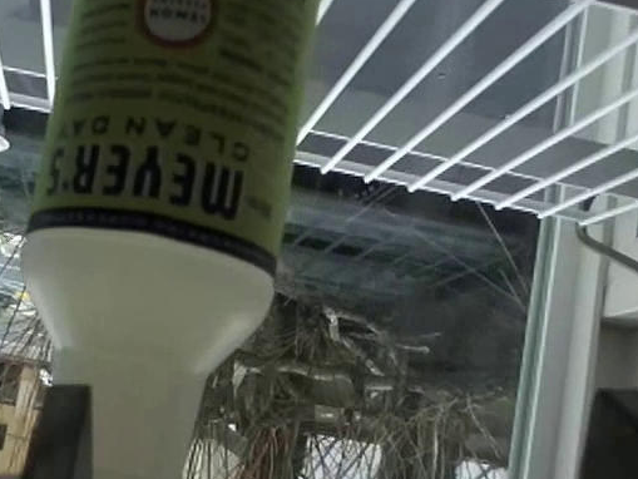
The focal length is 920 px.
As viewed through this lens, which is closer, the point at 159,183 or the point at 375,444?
the point at 159,183

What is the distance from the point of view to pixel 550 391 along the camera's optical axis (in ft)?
1.846

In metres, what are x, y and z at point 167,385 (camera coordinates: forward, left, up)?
(0.222, 0.037, -0.036)

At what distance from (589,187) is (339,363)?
173 millimetres

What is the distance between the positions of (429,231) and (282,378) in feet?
0.429

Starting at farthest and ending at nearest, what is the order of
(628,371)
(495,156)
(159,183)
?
(628,371) → (495,156) → (159,183)

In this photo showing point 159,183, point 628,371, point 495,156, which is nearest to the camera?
point 159,183

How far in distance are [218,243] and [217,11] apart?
5.7 cm

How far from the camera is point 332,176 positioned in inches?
22.96

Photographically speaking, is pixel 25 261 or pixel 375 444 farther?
pixel 375 444

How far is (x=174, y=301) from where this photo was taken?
218 mm

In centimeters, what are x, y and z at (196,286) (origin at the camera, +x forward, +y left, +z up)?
(21.9, 3.0, -1.1)

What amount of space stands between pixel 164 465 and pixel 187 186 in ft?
0.226

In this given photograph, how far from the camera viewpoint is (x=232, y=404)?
0.548 meters

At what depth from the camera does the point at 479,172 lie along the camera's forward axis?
1.648 feet

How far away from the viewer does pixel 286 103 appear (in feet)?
0.798

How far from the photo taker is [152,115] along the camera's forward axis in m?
0.218

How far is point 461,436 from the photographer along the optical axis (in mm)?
575

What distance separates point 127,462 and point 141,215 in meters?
0.060

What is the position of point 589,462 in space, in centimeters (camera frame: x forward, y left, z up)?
(16.7, -4.6, -3.9)

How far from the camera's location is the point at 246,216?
0.227m

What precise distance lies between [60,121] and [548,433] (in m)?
0.408
